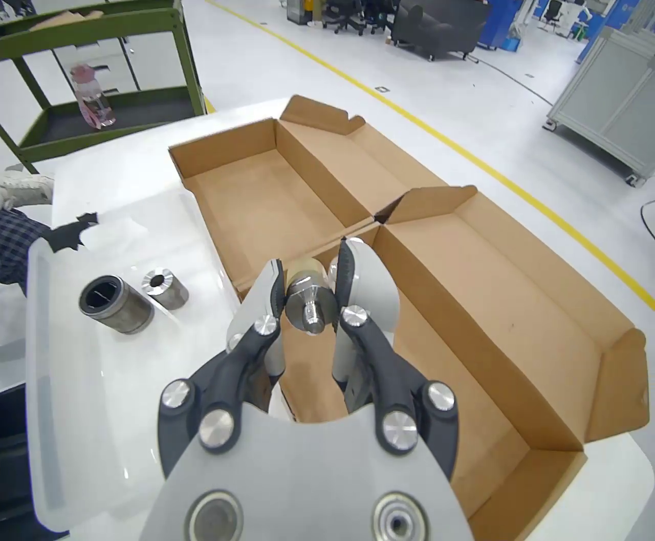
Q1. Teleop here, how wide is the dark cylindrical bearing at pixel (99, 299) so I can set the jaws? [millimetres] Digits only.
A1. 52

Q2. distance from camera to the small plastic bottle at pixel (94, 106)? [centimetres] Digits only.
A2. 86.3

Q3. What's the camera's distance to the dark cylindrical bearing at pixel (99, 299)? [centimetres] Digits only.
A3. 28.3

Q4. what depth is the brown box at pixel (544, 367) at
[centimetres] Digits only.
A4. 24.8

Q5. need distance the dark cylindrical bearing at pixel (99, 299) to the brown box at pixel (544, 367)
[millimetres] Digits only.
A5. 516

